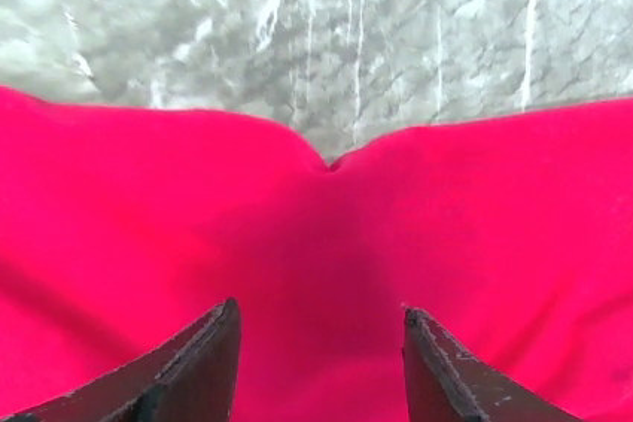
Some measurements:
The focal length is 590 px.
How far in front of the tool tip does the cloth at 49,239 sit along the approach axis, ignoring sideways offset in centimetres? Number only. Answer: 3.4
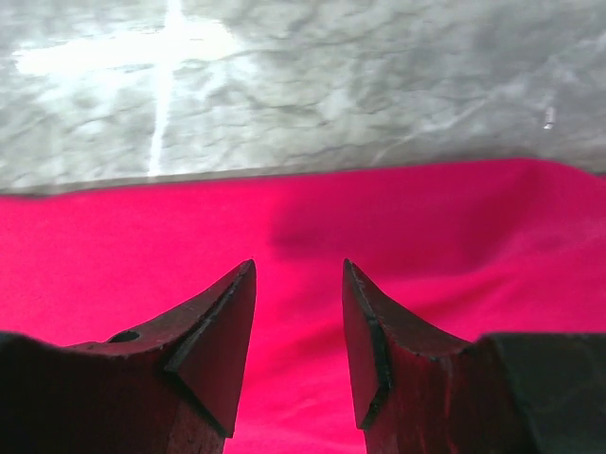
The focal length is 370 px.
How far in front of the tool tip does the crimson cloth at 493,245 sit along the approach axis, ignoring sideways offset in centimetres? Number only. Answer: 1.9
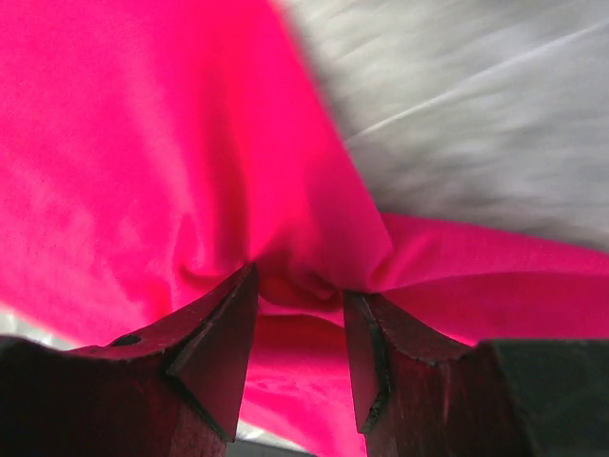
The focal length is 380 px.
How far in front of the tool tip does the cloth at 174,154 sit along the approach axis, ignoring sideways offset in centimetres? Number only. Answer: 2.1
